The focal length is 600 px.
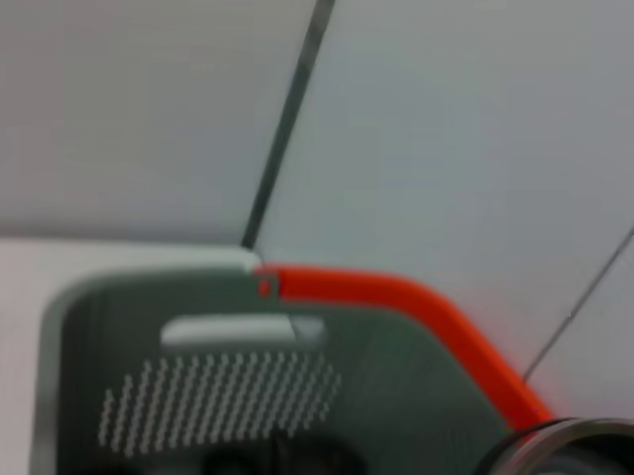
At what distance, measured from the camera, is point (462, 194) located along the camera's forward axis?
17.16 inches

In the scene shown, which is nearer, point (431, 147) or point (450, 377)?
point (450, 377)

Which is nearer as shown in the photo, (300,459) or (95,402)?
(95,402)

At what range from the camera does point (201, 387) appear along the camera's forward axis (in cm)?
40.7

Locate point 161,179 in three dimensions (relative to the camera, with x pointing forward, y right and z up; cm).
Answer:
(63.3, -17.0, 6.4)

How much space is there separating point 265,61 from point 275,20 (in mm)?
41

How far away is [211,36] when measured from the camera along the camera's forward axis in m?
0.548

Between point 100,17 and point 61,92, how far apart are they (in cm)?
7.9

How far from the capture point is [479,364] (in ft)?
1.228

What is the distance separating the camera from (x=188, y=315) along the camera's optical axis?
0.361 m

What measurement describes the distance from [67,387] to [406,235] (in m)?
0.267

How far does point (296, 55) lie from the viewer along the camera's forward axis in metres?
0.582

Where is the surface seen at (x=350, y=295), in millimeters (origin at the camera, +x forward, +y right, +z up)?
(399, 18, -37)

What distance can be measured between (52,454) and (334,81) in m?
0.444

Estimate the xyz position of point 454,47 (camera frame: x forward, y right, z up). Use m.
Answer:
(0.457, 0.099, 0.146)

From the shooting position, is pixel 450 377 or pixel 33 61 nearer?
pixel 450 377

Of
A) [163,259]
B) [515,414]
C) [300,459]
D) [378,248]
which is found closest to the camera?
[515,414]

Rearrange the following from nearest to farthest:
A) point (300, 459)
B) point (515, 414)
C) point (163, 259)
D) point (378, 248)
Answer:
point (515, 414), point (300, 459), point (378, 248), point (163, 259)

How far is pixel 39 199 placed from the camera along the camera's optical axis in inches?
23.79

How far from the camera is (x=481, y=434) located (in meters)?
0.371

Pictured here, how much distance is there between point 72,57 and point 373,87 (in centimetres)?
26.3

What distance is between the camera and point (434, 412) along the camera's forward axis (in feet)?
1.333

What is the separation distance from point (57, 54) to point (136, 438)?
33.0 centimetres
